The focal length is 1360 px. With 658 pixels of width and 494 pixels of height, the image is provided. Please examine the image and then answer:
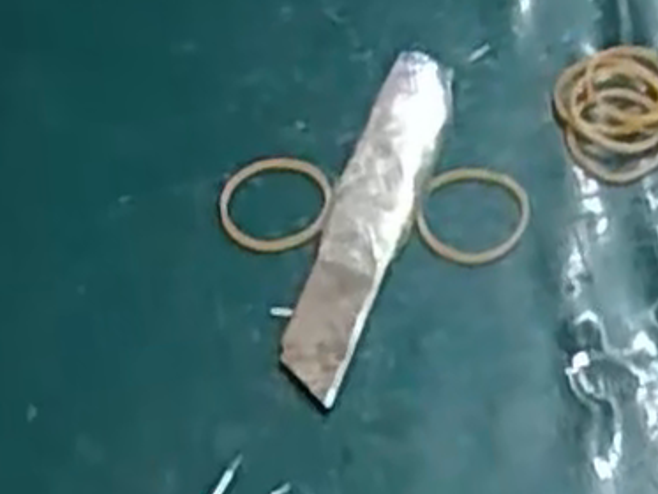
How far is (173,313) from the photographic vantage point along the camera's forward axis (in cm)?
35.0

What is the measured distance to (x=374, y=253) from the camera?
1.152 feet

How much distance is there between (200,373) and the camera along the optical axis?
34.0cm

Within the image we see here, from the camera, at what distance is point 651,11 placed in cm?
39.6

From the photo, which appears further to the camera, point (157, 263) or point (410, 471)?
point (157, 263)

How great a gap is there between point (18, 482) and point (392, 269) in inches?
4.08

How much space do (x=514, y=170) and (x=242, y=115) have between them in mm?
77

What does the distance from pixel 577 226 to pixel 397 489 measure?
0.288ft

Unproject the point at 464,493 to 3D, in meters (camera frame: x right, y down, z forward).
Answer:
(0.032, 0.057, 0.317)

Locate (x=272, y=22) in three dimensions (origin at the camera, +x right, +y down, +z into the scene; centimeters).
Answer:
(-1.6, -6.6, 39.9)

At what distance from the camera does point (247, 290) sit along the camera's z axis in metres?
0.35

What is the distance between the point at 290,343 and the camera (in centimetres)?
33.9

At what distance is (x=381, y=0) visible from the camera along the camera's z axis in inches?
16.00

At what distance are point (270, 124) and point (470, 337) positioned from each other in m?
0.09

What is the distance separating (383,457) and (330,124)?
103mm

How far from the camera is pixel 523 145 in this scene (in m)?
0.37

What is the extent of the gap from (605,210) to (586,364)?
0.156 feet

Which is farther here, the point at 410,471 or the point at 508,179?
the point at 508,179

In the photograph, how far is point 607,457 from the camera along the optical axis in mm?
317

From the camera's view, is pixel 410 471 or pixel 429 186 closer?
pixel 410 471

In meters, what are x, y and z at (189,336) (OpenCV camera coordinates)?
(-0.034, 0.022, 0.345)
